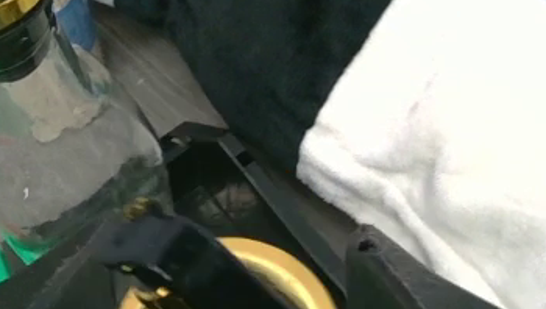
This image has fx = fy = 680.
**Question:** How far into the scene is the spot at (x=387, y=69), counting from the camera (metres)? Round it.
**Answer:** 0.28 metres

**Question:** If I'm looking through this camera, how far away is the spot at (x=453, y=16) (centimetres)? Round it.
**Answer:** 26 centimetres

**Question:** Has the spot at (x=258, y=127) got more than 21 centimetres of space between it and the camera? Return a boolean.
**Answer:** true

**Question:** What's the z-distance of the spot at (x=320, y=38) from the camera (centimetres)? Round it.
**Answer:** 29 centimetres

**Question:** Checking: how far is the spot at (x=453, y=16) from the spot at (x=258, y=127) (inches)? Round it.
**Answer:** 4 inches

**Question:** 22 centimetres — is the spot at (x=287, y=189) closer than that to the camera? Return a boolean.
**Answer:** false

